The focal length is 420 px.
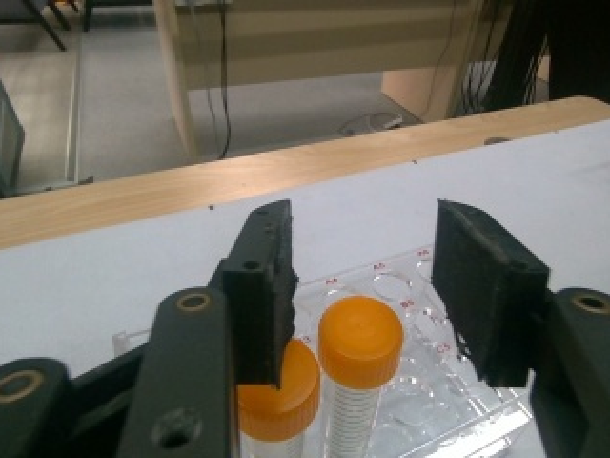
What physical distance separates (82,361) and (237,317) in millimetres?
193

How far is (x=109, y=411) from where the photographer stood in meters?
0.065

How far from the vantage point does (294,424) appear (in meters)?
0.077

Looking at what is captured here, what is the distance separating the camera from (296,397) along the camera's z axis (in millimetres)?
76

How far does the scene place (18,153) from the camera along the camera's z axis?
155.3 cm

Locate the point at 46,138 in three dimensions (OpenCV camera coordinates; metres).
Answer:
(-1.120, -0.394, 1.833)

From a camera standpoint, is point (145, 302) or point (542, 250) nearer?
point (145, 302)

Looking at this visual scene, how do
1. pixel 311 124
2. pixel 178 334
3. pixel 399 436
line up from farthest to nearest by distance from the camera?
pixel 311 124 > pixel 399 436 > pixel 178 334

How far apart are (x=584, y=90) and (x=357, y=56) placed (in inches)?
30.17

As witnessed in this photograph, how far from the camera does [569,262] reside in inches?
11.66

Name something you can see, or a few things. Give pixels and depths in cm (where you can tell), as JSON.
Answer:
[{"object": "orange-capped tube", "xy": [361, 338], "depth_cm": 9.7}, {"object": "clear plastic tube rack", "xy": [395, 277]}]

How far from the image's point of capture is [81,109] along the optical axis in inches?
81.67

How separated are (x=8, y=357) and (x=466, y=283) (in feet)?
0.813

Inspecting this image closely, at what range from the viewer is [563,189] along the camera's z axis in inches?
14.66

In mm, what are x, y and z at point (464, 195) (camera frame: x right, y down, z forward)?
(141, -29, 359)

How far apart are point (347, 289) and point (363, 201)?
0.589 feet

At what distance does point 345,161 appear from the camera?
1.442 ft

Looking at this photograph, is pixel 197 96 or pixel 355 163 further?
pixel 197 96
